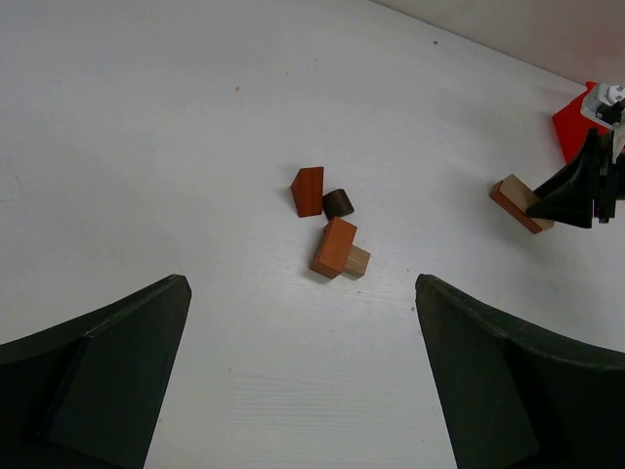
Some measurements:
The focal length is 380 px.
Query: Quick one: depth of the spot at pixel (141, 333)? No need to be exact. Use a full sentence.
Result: In this image, the depth of the spot at pixel (141, 333) is roughly 111 mm.
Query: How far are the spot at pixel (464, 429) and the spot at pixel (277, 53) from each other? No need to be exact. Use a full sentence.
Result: The 3D distance between the spot at pixel (464, 429) and the spot at pixel (277, 53) comes to 510 mm.
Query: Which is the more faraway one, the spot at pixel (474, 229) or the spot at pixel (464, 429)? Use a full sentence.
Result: Depth comparison of the spot at pixel (474, 229) and the spot at pixel (464, 429): the farther is the spot at pixel (474, 229).
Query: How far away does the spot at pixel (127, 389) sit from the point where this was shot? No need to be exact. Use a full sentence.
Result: The distance from the camera to the spot at pixel (127, 389) is 103 mm.
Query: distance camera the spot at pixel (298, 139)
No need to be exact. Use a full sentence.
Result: The z-distance from the camera to the spot at pixel (298, 139) is 471 mm.
